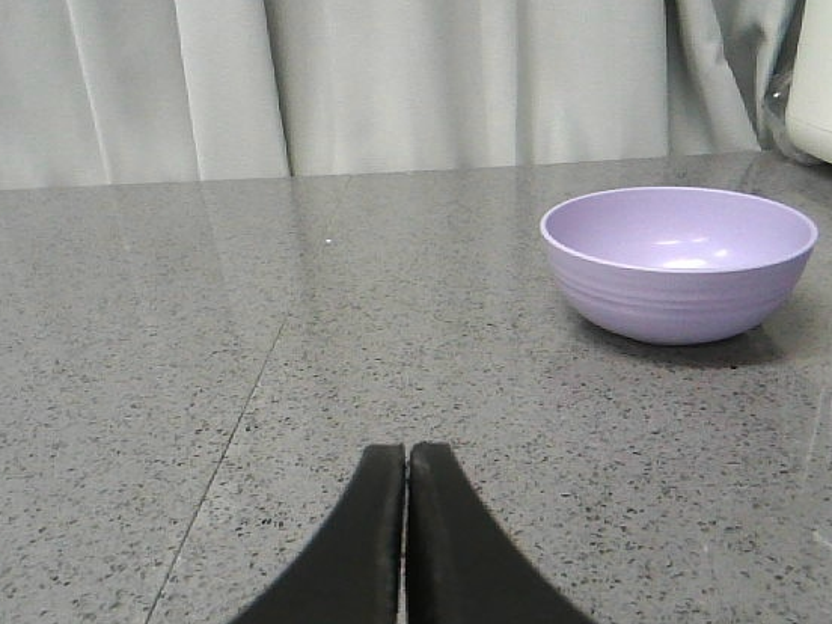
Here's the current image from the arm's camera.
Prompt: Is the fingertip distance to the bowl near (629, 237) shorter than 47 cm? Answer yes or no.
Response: Yes

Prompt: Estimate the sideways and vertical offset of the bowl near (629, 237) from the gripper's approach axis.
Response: 13.9 cm right and 5.2 cm down

